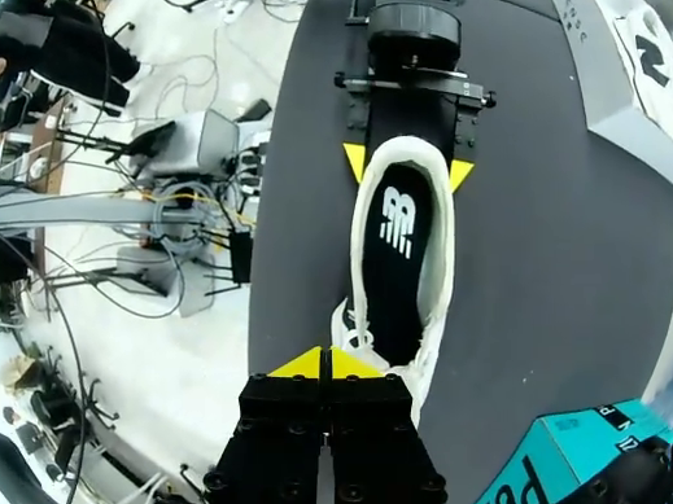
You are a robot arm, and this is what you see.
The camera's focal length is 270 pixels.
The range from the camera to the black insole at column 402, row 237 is 9.3 inches.
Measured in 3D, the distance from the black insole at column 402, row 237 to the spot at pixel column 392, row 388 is 6.7 inches.
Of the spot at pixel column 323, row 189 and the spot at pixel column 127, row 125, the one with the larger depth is the spot at pixel column 127, row 125.
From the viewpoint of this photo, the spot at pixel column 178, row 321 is 51.2 inches away.
